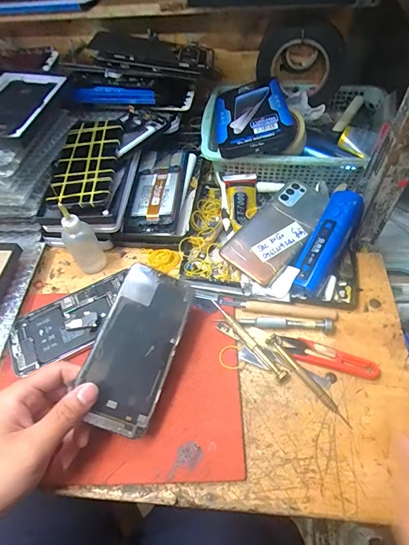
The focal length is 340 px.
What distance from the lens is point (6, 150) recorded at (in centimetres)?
36.9

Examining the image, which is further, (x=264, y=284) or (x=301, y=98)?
(x=301, y=98)

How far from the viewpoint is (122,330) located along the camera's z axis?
33.1 cm

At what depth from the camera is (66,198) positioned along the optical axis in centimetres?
40.2

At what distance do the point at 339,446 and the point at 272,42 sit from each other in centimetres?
49.7

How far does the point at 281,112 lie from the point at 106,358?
36.0 cm

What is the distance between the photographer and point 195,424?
1.065 feet

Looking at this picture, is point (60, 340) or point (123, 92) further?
point (123, 92)

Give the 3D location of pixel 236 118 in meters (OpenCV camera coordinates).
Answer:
(0.042, -0.205, 0.456)

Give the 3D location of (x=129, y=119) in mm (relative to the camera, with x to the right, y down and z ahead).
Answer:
(-105, -215, 481)

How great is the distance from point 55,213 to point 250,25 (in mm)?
358

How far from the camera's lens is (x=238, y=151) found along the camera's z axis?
16.62 inches

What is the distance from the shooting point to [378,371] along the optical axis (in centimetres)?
34.4

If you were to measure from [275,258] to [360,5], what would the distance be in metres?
0.345

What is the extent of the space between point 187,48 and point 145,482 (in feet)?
1.720

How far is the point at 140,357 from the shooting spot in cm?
32.8

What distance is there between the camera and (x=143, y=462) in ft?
1.013

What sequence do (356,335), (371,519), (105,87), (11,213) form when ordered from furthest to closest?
(105,87) → (11,213) → (356,335) → (371,519)

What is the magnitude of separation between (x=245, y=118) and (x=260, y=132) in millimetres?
45

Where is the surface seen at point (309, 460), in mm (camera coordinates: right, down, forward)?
(95, 169, 307)

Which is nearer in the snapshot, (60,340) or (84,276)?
(60,340)

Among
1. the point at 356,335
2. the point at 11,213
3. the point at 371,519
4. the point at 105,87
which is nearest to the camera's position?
the point at 371,519

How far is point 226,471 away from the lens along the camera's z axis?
0.997 feet
